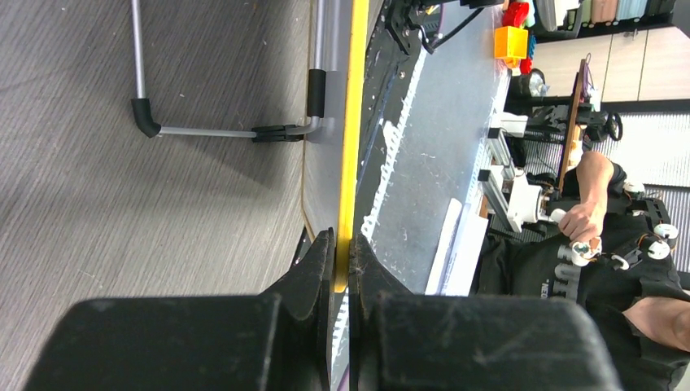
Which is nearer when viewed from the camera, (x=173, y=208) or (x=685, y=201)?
(x=173, y=208)

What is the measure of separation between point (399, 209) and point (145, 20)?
1.319 ft

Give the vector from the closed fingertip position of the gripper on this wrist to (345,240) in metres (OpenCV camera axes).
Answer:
(0.003, -0.003, -0.026)

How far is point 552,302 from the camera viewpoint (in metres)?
0.04

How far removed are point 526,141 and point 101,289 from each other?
13.583 feet

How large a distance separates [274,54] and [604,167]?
94.4cm

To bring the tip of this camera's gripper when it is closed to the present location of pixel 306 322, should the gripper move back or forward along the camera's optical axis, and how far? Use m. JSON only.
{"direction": "back", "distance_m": 0.106}

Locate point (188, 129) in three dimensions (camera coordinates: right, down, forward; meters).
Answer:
(-0.117, -0.051, 0.263)

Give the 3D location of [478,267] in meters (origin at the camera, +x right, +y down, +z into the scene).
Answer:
(0.421, 0.219, 1.099)

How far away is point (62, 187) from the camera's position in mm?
207

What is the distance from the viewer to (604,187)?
0.89 m

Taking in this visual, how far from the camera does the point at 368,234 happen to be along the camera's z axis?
1.563 feet

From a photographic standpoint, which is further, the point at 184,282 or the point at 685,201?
the point at 685,201

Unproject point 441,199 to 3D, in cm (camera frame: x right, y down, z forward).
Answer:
(18.4, 0.3, 66.8)

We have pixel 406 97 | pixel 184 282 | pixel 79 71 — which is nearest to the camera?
pixel 79 71

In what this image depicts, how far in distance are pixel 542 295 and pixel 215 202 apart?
1039 mm

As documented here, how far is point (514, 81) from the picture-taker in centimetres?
307.5

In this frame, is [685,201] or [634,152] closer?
[685,201]

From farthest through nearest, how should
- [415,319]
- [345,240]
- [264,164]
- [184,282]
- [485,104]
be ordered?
[485,104] > [264,164] > [184,282] > [345,240] > [415,319]

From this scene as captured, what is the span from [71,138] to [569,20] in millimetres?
1676

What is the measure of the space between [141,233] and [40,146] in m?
0.08

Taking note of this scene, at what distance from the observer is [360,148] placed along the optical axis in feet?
1.46

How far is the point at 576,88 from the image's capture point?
2637mm

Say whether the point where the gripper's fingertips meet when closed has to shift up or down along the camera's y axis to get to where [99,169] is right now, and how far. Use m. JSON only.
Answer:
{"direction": "up", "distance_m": 0.035}

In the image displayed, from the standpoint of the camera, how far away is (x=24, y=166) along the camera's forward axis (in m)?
0.19

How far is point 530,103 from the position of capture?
313.0cm

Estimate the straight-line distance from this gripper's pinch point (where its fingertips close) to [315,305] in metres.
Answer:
0.08
